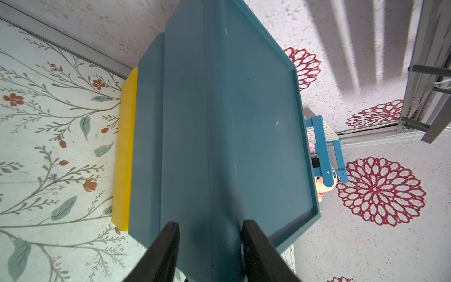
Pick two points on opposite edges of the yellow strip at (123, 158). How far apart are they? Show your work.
Actual size: about 19.4 cm
Edge pixels: (119, 229), (129, 76)
Size in pixels = sqrt((129 - 119)^2 + (229 - 76)^2) = 153 px
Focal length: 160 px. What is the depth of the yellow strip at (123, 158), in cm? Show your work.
Distance from the camera = focal length * actual size / size in pixels = 160 * 19.4 / 153 = 20.3 cm
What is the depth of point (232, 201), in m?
0.09
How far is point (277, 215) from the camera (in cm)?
13.8
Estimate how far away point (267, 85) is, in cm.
16.6
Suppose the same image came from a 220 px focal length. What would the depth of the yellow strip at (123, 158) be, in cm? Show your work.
Distance from the camera = focal length * actual size / size in pixels = 220 * 19.4 / 153 = 27.9 cm
